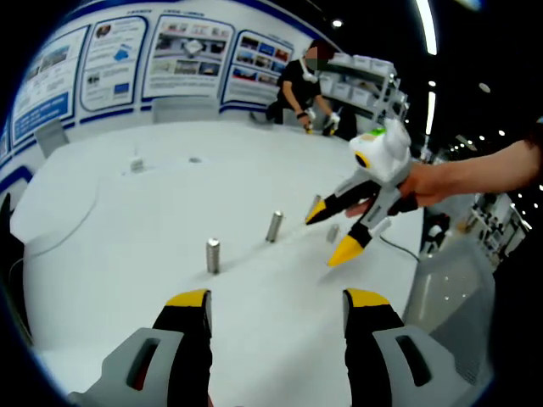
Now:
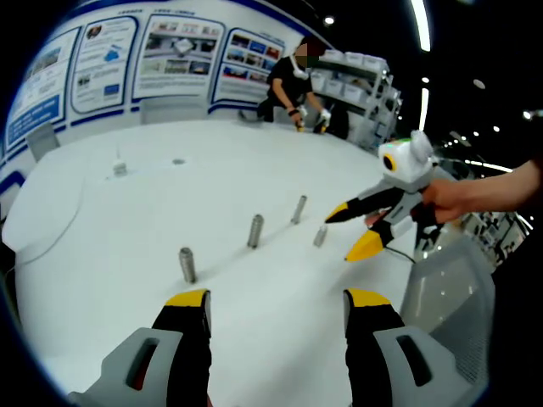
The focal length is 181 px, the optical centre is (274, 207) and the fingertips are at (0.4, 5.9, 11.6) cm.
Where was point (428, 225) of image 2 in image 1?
[433, 224]
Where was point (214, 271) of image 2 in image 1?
[233, 264]
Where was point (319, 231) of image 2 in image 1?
[332, 228]
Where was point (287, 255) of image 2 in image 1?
[302, 250]
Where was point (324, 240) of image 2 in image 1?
[336, 236]
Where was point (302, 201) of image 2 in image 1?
[317, 200]
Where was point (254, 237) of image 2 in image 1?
[273, 232]
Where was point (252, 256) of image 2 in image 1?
[269, 250]
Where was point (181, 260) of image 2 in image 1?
[207, 250]
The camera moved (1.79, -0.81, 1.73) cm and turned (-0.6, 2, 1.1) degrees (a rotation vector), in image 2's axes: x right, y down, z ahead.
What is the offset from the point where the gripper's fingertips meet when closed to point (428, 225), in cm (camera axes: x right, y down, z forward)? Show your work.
In image 1: (433, 224)
Lens distortion: too large to triangulate
Depth by eye ≈ 21.2 cm
Right of the camera ≈ 24.9 cm
Down from the camera ≈ 2.8 cm
From the fingertips = (right, down, depth) - fingertips = (24.9, 2.8, 21.2) - (0.4, 5.9, 11.6) = (24.5, -3.1, 9.6) cm
Between the fingers? no
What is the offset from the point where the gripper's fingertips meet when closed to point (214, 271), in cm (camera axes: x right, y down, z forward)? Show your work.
In image 1: (233, 264)
Lens distortion: too large to triangulate
Depth by eye ≈ 21.8 cm
Right of the camera ≈ -7.9 cm
Down from the camera ≈ 8.5 cm
From the fingertips = (right, down, depth) - fingertips = (-7.9, 8.5, 21.8) - (0.4, 5.9, 11.6) = (-8.3, 2.6, 10.2) cm
Between the fingers? no
